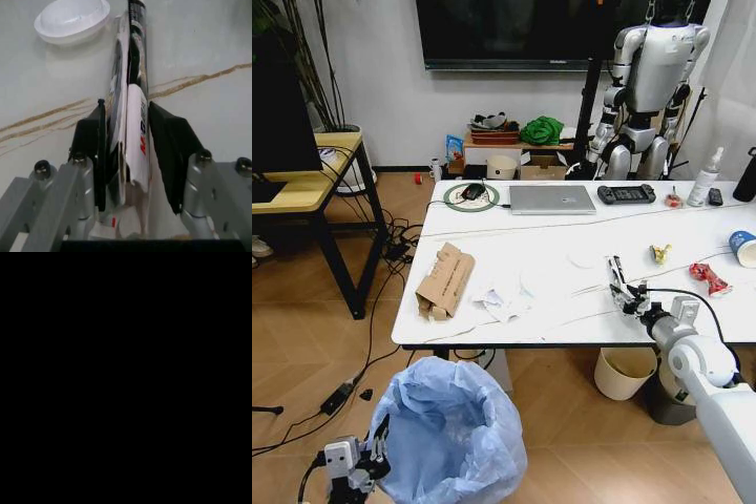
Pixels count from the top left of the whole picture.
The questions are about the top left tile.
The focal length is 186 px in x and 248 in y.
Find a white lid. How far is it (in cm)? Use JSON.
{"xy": [73, 17], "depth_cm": 23.1}
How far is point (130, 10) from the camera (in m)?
0.173
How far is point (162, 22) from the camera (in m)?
0.208
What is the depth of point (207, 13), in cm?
20.6
